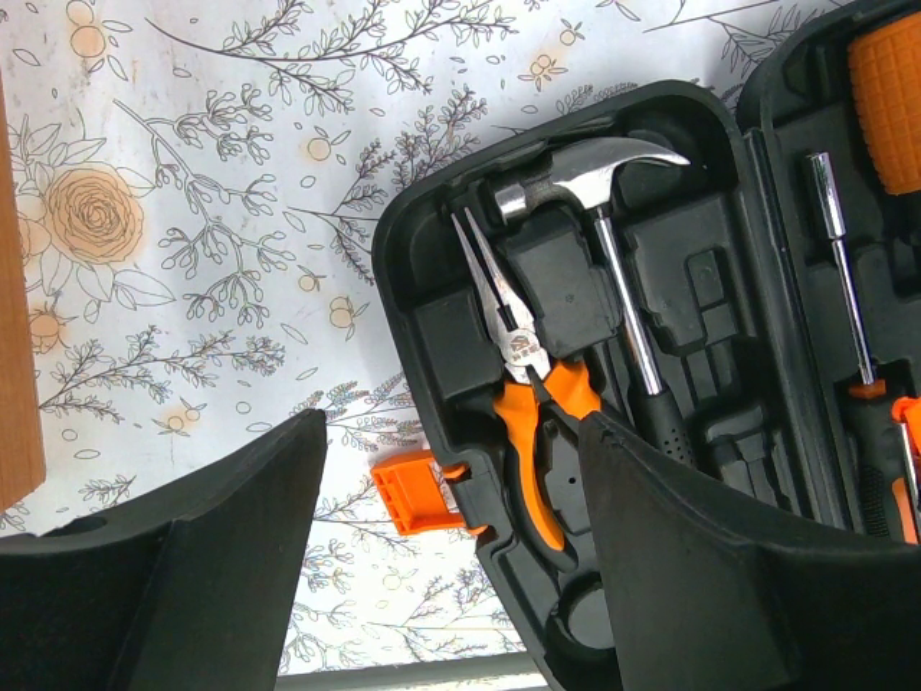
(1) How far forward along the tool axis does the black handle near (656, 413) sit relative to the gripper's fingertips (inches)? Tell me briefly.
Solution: The black handle near (656, 413) is 1.9 inches ahead.
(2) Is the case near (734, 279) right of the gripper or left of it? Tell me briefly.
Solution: Right, I think.
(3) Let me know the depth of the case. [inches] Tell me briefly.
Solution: It's 8.6 inches away.
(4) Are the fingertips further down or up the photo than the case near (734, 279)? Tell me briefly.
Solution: The fingertips are further down in the photo.
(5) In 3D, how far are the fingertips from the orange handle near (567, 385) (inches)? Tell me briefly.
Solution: Estimated at 3.4 inches.
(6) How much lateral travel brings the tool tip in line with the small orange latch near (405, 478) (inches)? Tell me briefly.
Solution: Around 0.9 inches to the left.
